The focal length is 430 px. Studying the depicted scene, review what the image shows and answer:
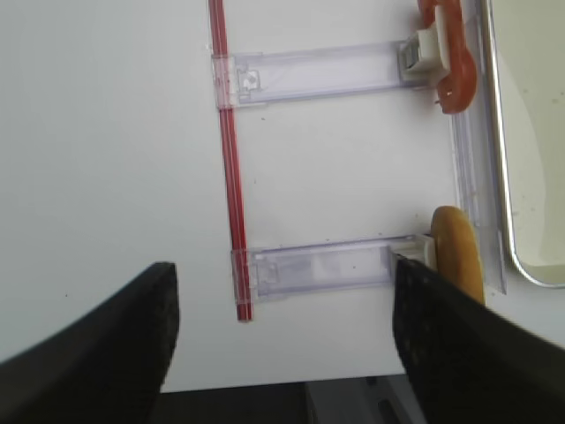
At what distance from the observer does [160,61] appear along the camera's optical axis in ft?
1.030

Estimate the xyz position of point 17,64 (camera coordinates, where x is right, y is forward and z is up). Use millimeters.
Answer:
(-193, 316, 92)

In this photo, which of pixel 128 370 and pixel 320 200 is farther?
pixel 320 200

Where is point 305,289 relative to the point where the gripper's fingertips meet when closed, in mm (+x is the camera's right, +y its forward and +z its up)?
(15, 192, -43)

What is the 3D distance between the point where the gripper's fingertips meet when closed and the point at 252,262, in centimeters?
19.6

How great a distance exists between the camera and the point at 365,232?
31.2cm

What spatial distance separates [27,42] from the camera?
31.5 centimetres

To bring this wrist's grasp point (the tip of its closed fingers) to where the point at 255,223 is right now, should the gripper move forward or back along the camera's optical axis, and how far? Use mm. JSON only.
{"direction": "forward", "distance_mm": 193}

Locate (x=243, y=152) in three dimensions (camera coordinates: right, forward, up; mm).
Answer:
(-29, 314, 29)

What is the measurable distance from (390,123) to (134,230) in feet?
0.658

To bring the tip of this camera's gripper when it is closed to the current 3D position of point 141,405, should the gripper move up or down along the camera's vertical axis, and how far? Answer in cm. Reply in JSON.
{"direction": "down", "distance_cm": 2.0}

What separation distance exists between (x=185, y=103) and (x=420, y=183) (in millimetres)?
179

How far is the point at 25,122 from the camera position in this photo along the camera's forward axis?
0.316 m

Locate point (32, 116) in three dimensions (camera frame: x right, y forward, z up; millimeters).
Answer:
(-182, 316, 55)

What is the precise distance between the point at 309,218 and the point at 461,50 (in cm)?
14.5

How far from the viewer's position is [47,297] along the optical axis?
31.7 centimetres

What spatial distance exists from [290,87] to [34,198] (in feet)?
0.662

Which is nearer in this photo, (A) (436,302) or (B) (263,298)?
(A) (436,302)

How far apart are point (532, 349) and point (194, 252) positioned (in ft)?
0.868

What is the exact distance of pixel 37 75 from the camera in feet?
1.035

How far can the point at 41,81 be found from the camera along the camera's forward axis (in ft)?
1.035

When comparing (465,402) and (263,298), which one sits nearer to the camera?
(465,402)

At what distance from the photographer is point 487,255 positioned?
303 mm

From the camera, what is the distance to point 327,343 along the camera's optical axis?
0.313m

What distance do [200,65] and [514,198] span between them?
0.244 metres
